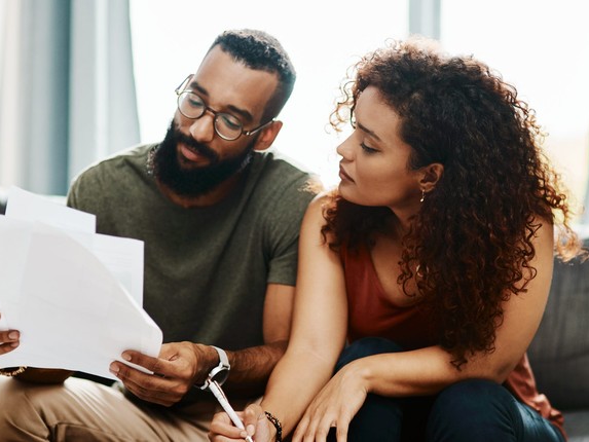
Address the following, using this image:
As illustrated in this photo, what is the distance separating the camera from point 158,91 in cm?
261

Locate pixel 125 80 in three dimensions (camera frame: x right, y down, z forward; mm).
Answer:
(-559, -466, 2581)

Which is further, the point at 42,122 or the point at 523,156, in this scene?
the point at 42,122

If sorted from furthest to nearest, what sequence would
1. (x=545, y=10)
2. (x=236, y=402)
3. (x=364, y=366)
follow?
(x=545, y=10), (x=236, y=402), (x=364, y=366)

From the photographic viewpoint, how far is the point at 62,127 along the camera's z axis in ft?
8.66

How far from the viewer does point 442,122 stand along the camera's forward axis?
4.37ft

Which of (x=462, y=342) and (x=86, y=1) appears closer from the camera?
(x=462, y=342)

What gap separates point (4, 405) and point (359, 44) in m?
1.65

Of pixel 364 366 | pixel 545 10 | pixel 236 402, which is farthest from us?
pixel 545 10

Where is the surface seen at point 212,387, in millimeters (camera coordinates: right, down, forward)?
(-127, 257, 1204)

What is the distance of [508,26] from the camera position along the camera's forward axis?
7.83ft

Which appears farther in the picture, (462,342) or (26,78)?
(26,78)

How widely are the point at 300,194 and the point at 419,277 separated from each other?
0.35 m

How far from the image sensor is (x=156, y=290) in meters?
1.65

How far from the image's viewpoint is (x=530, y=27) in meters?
2.37

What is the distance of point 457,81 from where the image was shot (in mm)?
1357

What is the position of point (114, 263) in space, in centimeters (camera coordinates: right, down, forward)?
(-27, 6, 118)

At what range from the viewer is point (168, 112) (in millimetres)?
2611

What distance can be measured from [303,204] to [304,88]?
38.2 inches

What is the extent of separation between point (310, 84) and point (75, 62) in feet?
2.56

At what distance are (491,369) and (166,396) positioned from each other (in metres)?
0.56

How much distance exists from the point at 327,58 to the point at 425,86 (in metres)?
1.23

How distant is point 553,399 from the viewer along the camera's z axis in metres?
1.84
